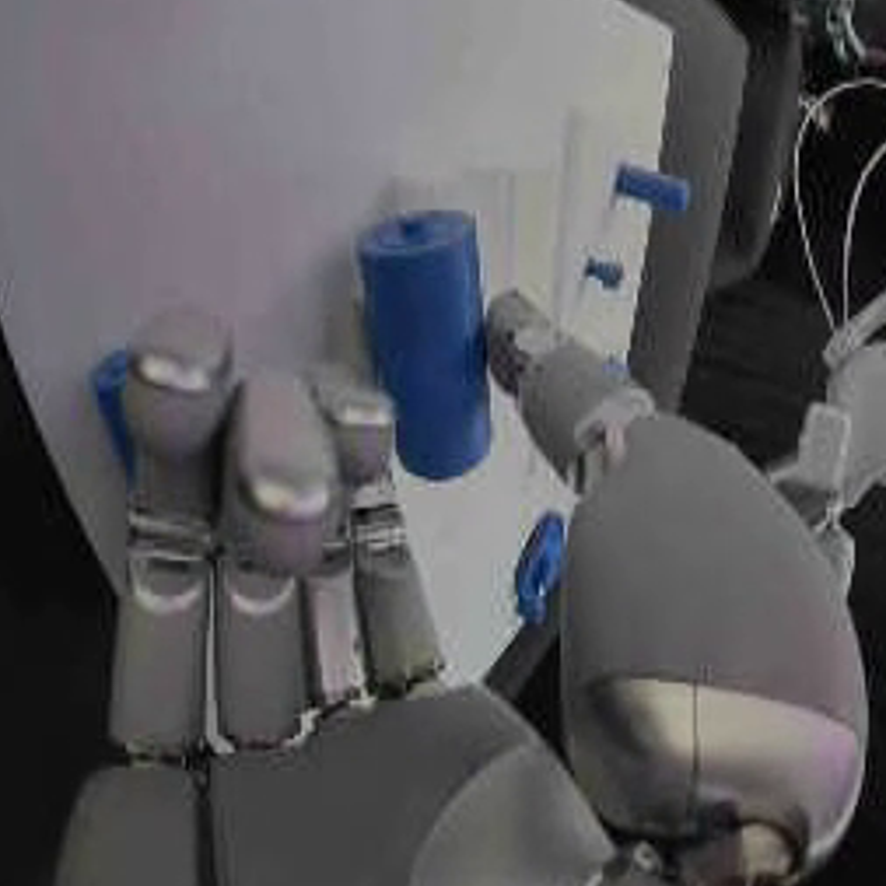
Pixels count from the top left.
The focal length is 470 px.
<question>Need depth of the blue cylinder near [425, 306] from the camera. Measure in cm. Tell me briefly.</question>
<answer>The blue cylinder near [425, 306] has a depth from the camera of 12.5 cm.</answer>
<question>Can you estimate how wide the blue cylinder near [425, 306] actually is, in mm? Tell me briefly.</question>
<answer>The blue cylinder near [425, 306] has a width of 32 mm.</answer>
